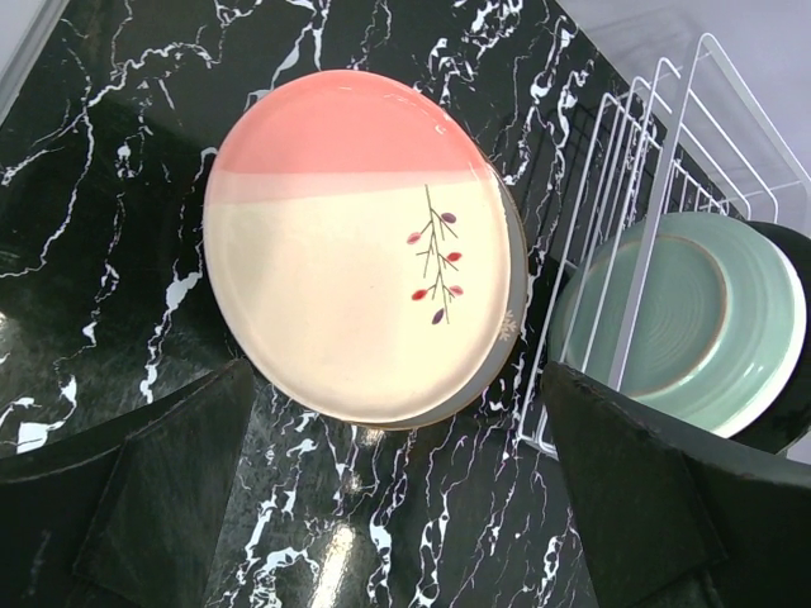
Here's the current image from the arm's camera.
Question: Is the pink leaf-motif plate near (356, 231) on the gripper's right or left side?
Answer: left

Question: how far till the fingertips are even with the pink leaf-motif plate near (356, 231)
Use centimeters.
Answer: about 14.2 cm

Question: How far in front of the tool tip does the pale green plate near (719, 335) sit along the gripper's pointing direction, ignoring sideways offset? Use centimeters.
Answer: about 12.0 cm

Question: To center the gripper on the pale green plate near (719, 335), go left or right?
Answer: right

